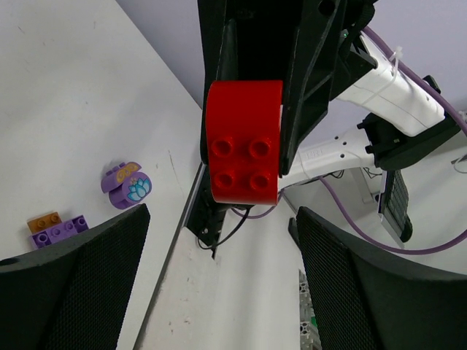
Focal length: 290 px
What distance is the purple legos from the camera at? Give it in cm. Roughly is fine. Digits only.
32
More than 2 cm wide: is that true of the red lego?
yes
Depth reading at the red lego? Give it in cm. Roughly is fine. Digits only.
12
